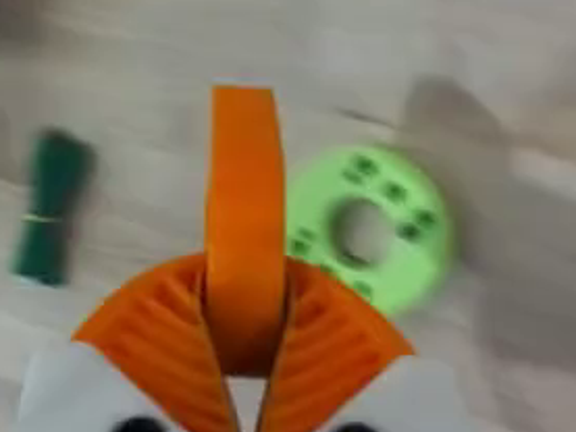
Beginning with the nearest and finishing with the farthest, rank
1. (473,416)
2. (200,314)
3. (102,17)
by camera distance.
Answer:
(200,314)
(473,416)
(102,17)

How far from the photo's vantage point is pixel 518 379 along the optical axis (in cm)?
39.8

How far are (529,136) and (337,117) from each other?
98 mm

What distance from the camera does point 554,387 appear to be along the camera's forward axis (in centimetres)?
39.2

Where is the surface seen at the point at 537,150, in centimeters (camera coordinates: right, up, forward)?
(12.2, 3.2, 38.6)

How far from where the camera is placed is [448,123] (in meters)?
0.399

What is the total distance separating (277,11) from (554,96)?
15.2 centimetres

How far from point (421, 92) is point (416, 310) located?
0.116 meters

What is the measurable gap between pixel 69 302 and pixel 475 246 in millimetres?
263

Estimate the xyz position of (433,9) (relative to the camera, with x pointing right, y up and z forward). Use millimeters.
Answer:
(73, 105, 396)

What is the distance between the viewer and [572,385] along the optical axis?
389 millimetres

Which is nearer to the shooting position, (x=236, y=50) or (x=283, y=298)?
(x=283, y=298)

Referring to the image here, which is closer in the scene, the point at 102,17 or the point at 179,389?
the point at 179,389

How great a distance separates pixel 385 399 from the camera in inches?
5.10

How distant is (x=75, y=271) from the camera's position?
492 millimetres

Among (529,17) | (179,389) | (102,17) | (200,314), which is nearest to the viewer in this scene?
(179,389)

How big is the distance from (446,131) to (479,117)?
0.018m

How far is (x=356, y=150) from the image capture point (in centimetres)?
39.7

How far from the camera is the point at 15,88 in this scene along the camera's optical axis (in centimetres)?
49.3

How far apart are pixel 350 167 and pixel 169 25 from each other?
0.144m

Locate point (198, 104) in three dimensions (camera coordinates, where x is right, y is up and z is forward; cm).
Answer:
(-5.3, 6.6, 44.8)

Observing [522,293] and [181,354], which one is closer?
[181,354]

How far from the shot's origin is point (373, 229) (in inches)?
16.33
